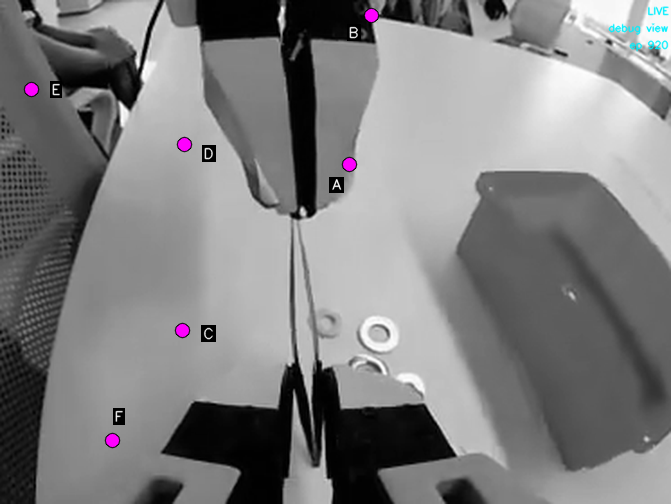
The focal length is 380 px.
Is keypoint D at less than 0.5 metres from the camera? yes
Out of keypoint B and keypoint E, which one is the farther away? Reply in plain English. Comparing how far keypoint B and keypoint E are from the camera, the farther is keypoint E.
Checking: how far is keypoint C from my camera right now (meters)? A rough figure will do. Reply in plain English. Keypoint C lies at roughly 0.16 metres from the camera.
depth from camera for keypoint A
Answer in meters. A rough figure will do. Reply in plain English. Keypoint A sits 0.10 metres from the camera.
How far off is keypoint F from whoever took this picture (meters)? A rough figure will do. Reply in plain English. Seen from the camera, keypoint F lies at a depth of 0.12 metres.
